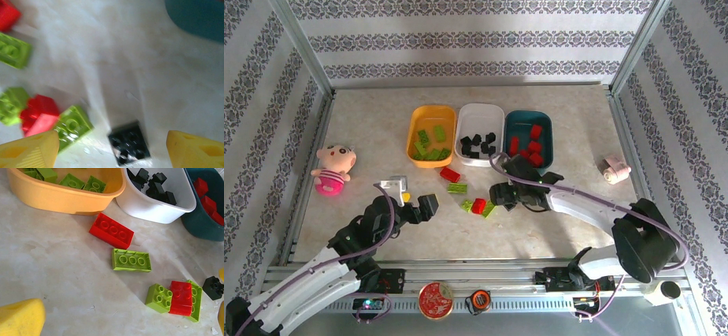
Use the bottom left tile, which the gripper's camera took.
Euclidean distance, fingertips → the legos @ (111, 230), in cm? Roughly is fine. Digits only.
19
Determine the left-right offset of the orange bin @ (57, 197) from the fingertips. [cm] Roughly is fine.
9 left
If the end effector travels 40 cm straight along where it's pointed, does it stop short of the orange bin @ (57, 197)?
No.
